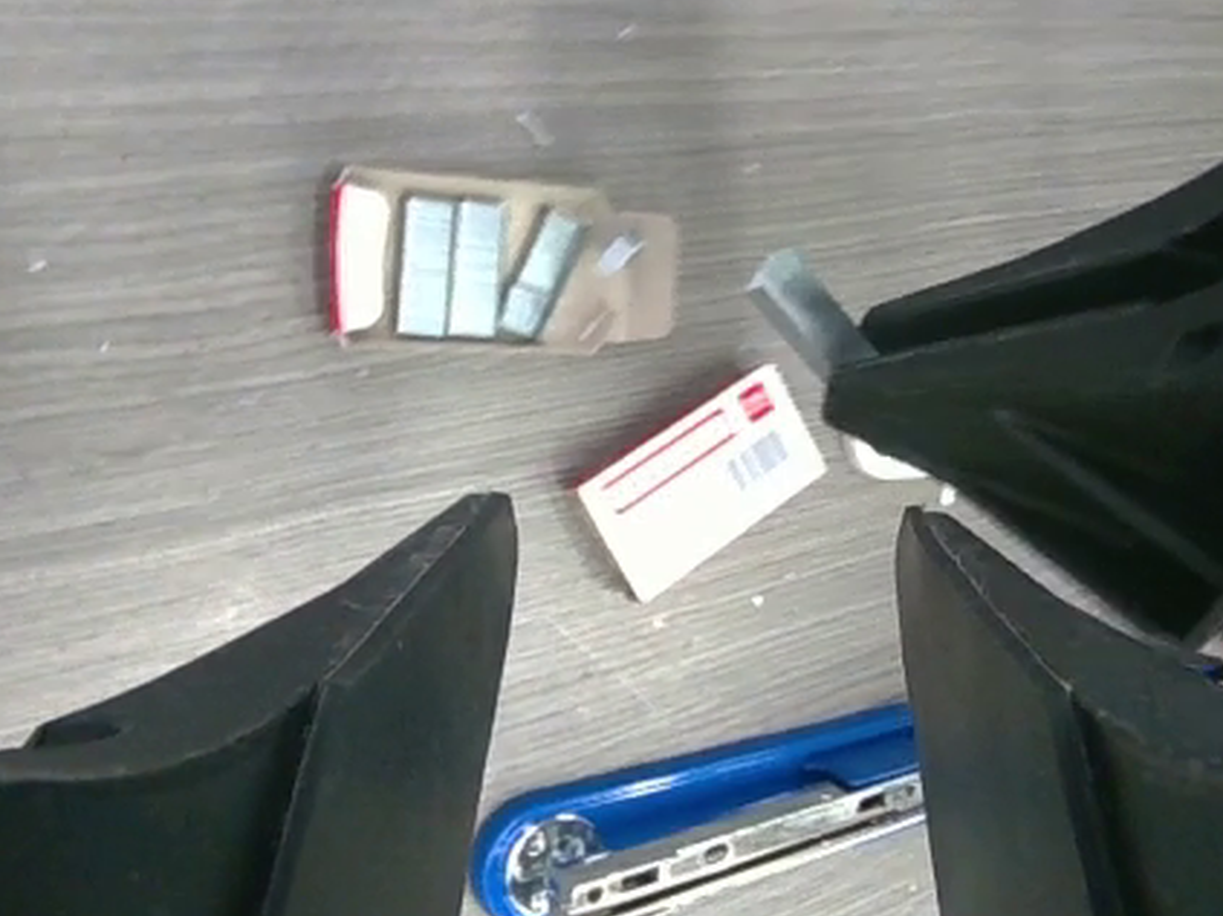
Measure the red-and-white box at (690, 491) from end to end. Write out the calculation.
Physical size ≈ 6.8 cm
Edge pixels: (607, 547), (799, 419)
Size in the image = √((799 - 607)² + (547 - 419)²) = 231 px
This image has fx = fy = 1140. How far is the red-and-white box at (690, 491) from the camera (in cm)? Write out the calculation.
Distance = focal length × physical size / size in the image = 1140 × 6.8 / 231 = 33.6 cm
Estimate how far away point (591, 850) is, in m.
0.311
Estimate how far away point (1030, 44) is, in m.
0.395
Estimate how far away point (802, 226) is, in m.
0.351
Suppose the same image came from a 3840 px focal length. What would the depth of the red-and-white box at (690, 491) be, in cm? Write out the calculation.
Distance = focal length × physical size / size in the image = 3840 × 6.8 / 231 = 113.0 cm
